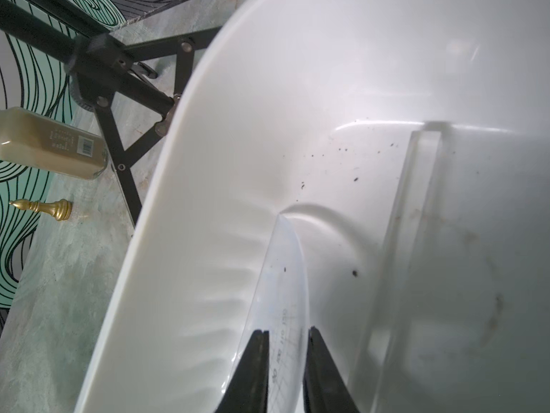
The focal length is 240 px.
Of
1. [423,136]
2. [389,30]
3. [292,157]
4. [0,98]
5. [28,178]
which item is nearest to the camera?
[389,30]

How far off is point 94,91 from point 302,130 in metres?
0.13

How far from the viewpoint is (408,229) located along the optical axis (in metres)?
0.09

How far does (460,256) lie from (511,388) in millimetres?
39

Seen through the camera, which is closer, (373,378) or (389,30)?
(389,30)

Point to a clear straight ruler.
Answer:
[408, 216]

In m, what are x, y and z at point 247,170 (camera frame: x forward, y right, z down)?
(0.103, -0.012, -0.014)

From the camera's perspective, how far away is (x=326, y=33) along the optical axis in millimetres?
72

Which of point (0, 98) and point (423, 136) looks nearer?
point (423, 136)

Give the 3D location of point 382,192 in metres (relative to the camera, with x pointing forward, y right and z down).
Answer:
(0.101, 0.046, -0.006)

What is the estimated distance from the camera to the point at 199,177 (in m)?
0.09

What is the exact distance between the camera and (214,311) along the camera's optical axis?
0.12m

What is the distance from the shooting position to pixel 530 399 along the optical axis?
0.07m

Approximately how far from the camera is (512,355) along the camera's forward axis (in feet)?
0.24

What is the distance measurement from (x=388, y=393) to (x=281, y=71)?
4.66 inches

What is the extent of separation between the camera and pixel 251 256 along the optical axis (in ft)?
0.41

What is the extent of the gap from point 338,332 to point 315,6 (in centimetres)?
11.2

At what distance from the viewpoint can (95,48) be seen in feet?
0.45

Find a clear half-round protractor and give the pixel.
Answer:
(288, 268)
